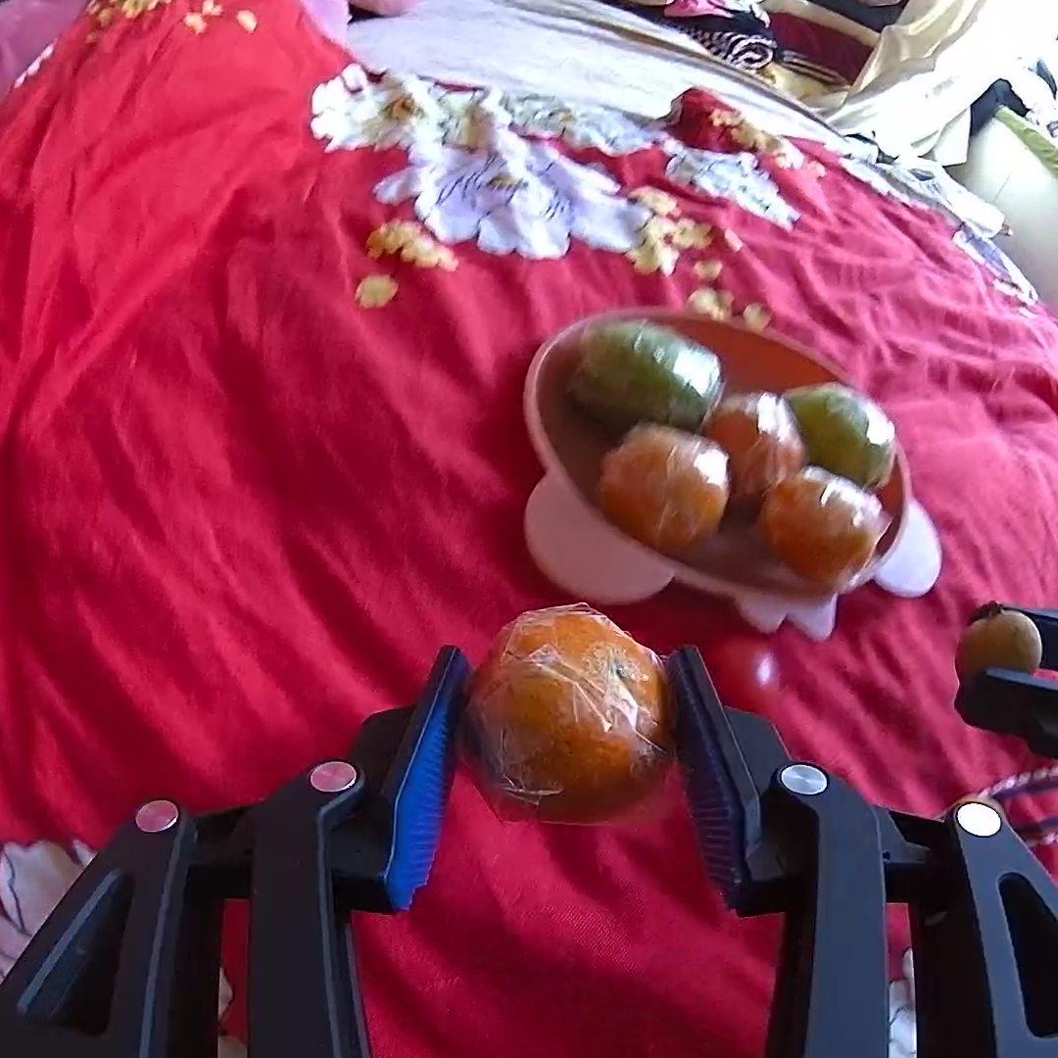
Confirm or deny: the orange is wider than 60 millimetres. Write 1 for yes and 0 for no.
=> 0
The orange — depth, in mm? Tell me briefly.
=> 96 millimetres.
